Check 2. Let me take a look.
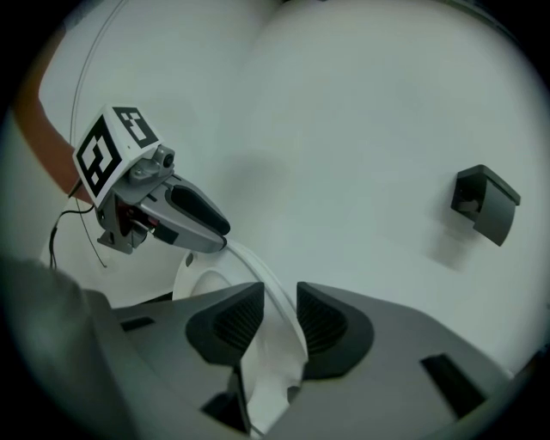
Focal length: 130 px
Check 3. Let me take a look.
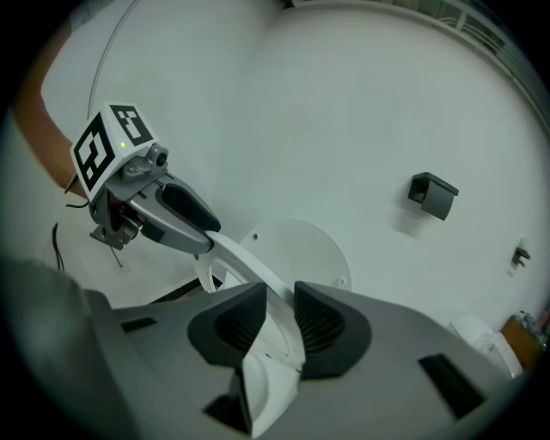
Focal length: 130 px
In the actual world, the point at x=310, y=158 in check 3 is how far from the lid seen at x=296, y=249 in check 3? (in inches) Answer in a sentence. The point at x=310, y=158 in check 3 and the lid seen at x=296, y=249 in check 3 sit about 16.5 inches from each other.
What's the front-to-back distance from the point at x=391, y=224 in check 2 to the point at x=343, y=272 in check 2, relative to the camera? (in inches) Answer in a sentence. Subtracting the depth of the point at x=391, y=224 in check 2 from that of the point at x=343, y=272 in check 2 gives 2.0 inches.
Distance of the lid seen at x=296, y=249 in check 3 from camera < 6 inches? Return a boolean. false
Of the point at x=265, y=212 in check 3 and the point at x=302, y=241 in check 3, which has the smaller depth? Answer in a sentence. Comparing the point at x=265, y=212 in check 3 and the point at x=302, y=241 in check 3, the smaller distance from the camera belongs to the point at x=302, y=241 in check 3.
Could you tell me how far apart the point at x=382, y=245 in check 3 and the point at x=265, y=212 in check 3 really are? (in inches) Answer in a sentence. As the crow flies, the point at x=382, y=245 in check 3 to the point at x=265, y=212 in check 3 is 22.8 inches.
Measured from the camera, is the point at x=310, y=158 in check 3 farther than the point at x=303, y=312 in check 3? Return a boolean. true
